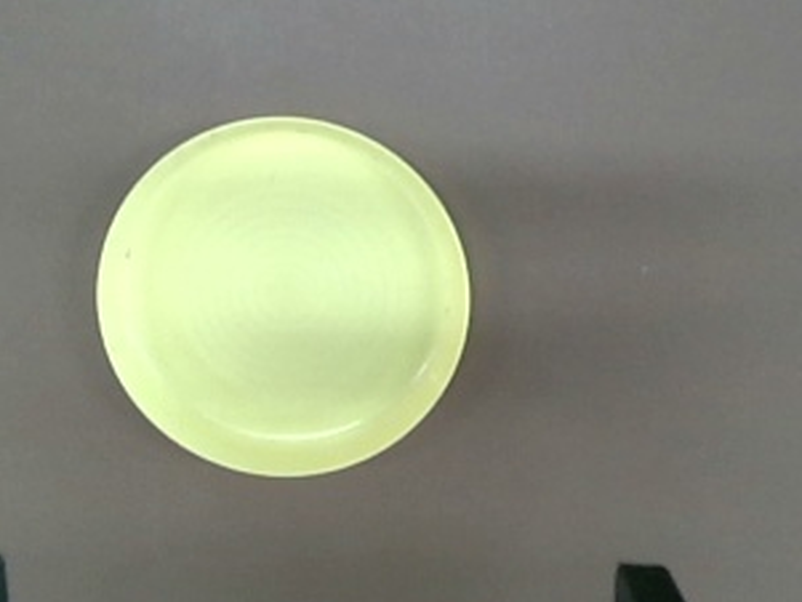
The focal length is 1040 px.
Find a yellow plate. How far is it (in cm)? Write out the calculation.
Position in the image: (283, 294)
Endpoints: (97, 297), (470, 297)
Apparent size = 470 − 97 = 373 px
Physical size ≈ 18.7 cm
Depth = focal length × physical size / apparent size = 1040 × 18.7 / 373 = 52.1 cm
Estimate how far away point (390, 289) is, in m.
0.527
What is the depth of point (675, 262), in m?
0.528
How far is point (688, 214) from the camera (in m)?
0.524
